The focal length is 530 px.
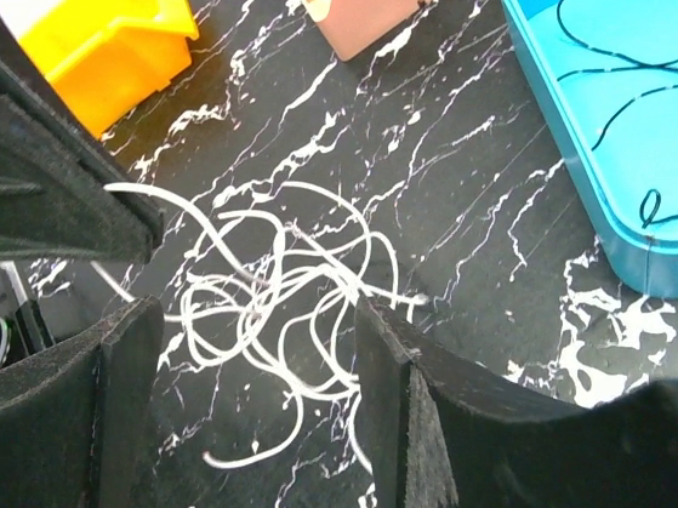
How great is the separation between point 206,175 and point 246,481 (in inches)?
8.85

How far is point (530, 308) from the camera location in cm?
26.0

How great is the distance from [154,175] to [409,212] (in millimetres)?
235

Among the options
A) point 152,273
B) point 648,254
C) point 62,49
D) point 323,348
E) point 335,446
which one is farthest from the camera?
point 62,49

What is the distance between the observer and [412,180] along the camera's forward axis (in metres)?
0.317

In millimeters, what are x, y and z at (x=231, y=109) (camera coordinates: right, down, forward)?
(-88, -117, 419)

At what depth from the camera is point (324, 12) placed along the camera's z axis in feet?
1.134

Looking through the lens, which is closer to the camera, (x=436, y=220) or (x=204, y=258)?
(x=436, y=220)

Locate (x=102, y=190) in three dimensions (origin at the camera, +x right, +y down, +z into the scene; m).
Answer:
(-0.064, -0.017, 0.136)

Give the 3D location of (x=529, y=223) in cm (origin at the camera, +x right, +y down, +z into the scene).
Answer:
(9.5, -1.5, 27.6)

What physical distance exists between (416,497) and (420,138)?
0.264m

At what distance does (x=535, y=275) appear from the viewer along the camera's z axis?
26.5 centimetres

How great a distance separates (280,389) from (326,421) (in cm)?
3.5

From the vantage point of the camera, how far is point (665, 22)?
0.932ft

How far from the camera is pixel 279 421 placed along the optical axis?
29.4 centimetres

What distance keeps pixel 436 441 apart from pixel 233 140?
35.9 centimetres

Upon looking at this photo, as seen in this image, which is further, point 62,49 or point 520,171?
point 62,49

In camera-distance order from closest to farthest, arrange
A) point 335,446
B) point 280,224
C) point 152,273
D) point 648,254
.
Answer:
1. point 648,254
2. point 335,446
3. point 280,224
4. point 152,273

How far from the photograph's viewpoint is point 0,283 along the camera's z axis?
0.468 metres

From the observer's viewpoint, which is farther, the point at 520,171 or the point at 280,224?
the point at 280,224

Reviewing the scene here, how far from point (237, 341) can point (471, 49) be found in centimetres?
23.4

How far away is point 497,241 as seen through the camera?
11.01 inches

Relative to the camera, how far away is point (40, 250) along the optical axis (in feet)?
0.465
